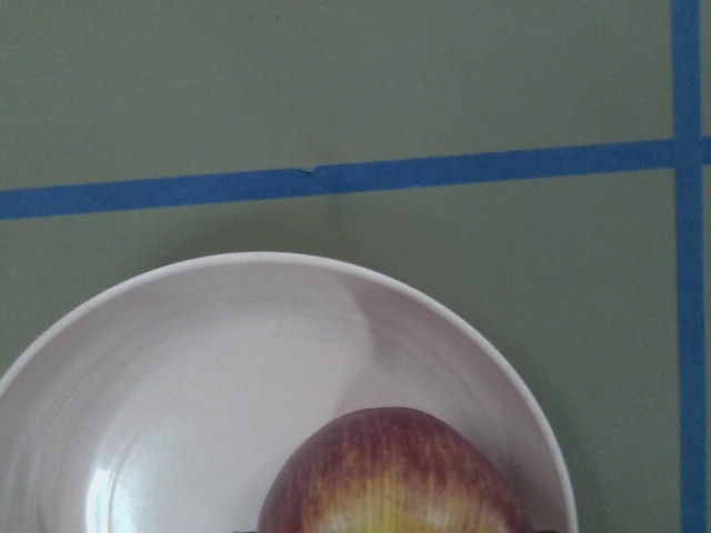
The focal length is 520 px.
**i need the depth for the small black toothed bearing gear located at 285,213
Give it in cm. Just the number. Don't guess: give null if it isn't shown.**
null

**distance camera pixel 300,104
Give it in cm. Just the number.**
18

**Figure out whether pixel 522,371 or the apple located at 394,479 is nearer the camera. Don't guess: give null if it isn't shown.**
apple located at 394,479

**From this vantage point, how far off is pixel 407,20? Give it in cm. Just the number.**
17

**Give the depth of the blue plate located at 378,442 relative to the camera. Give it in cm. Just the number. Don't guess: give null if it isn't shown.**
null

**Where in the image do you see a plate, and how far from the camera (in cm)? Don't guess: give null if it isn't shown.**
212,368, 17 centimeters

